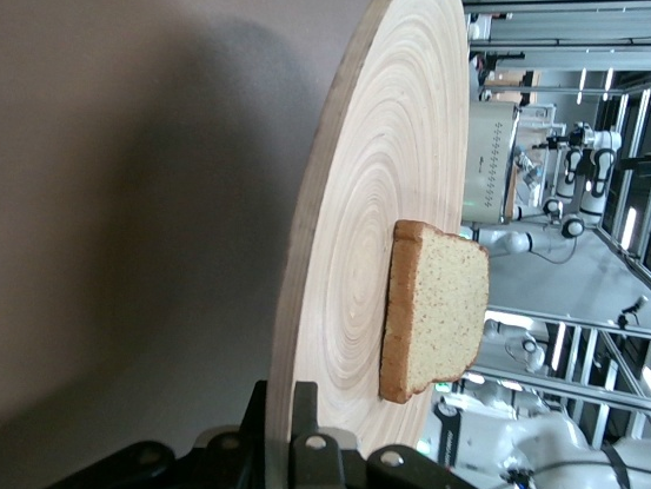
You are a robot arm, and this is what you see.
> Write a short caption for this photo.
A slice of bread rests on a round wooden board near a black gripper, with robot arms in the background.
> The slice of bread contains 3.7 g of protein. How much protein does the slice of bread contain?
3.7 g
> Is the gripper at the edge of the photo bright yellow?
No, it's black.
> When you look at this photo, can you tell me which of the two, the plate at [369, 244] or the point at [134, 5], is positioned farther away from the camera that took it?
The plate at [369, 244]
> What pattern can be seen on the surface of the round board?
It has curved, ring-like wood grain lines.
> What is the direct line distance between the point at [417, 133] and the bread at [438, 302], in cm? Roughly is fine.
Roughly 12 cm
